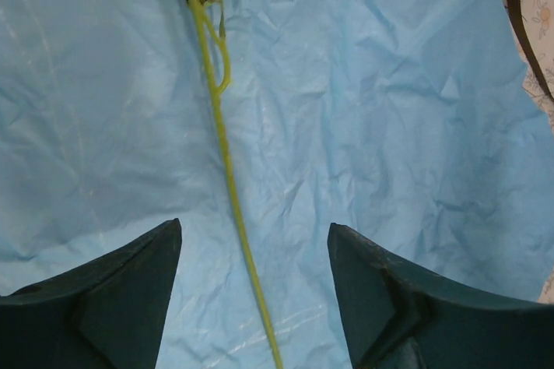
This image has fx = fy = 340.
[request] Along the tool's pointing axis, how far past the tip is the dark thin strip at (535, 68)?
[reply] Close to 21.7 centimeters.
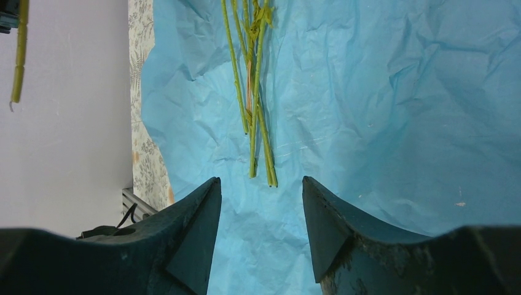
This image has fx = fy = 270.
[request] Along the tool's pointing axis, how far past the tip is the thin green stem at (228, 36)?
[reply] Close to 23.0 centimeters.
